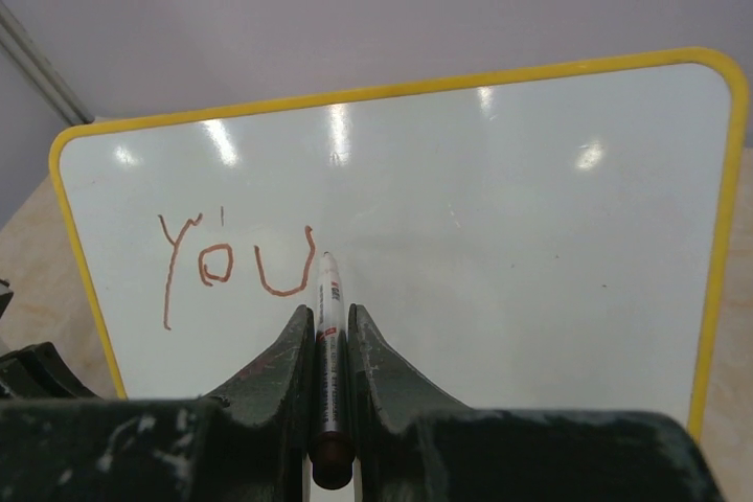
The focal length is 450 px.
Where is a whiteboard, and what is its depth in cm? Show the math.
Position in the image: (511, 196)
Opposite edges: (61, 200), (727, 243)
Size in the image = √((727 - 61)² + (243 - 200)²) = 667 px
True size ≈ 34.9 cm
Depth = focal length · true size / size in the image = 450 · 34.9 / 667 = 23.5 cm
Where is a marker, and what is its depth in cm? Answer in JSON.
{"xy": [329, 450], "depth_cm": 8.7}
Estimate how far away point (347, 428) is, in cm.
9.1
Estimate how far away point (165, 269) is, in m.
0.269
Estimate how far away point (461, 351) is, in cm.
25.1
